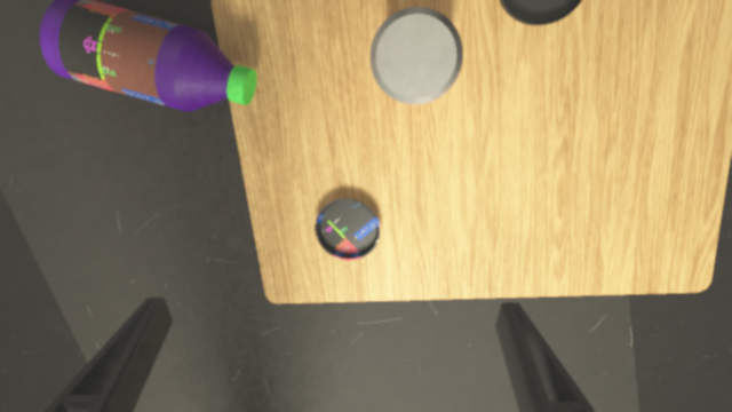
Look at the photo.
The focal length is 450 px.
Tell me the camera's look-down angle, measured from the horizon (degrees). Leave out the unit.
70
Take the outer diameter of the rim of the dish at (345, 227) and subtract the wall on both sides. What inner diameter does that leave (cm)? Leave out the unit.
6.0
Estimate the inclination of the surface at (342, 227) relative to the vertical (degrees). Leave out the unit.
90
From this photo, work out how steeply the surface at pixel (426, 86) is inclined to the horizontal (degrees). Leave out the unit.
0
